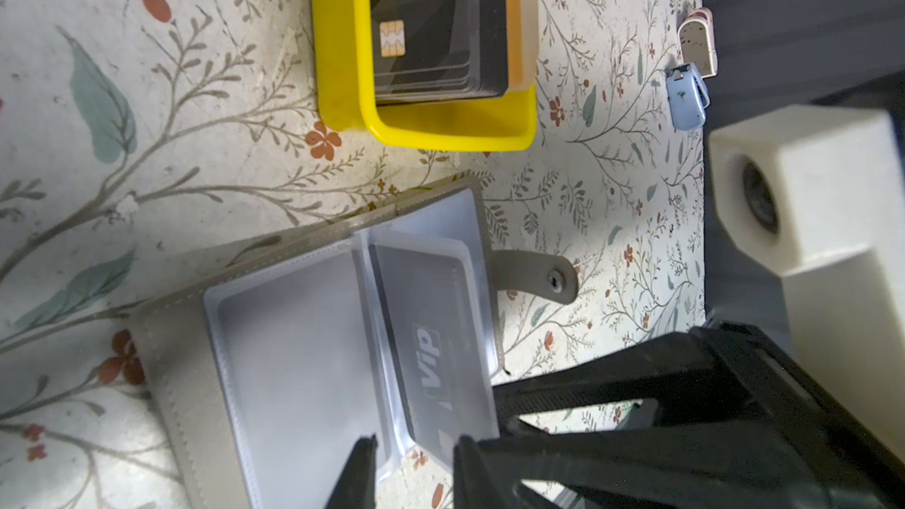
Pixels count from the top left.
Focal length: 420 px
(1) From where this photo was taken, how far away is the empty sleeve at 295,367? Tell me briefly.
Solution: 139 mm or so.
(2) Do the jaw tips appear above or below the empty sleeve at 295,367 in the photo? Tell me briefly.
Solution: In the photo, the jaw tips are below the empty sleeve at 295,367.
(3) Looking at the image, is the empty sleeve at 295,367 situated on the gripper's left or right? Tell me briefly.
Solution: Easy: left.
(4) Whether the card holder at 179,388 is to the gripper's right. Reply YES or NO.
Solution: NO
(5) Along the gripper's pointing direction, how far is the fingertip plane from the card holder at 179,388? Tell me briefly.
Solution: Approximately 25 mm.
